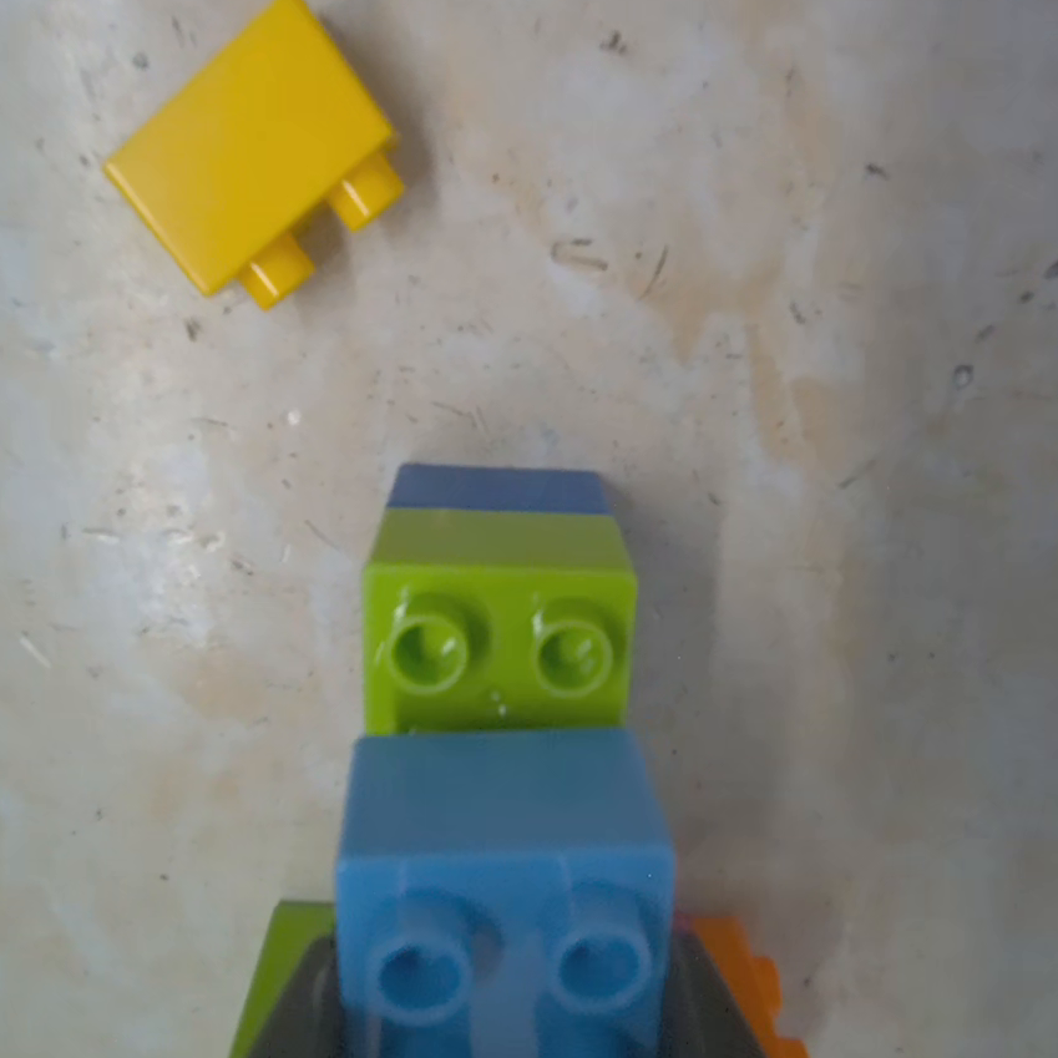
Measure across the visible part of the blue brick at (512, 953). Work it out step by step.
Physical span ≈ 3.1 cm
Endpoints: (338, 953), (666, 953)
Span in pixels = 666 - 338 = 328 px
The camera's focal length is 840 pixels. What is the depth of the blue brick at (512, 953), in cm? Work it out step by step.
Distance from the camera = focal length × physical span / span in pixels = 840 × 3.1 / 328 = 7.9 cm
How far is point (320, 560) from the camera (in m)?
0.14
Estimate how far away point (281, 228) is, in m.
0.11
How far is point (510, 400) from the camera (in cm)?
12.8
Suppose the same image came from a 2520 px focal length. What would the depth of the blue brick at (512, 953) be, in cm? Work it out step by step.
Distance from the camera = focal length × physical span / span in pixels = 2520 × 3.1 / 328 = 23.8 cm
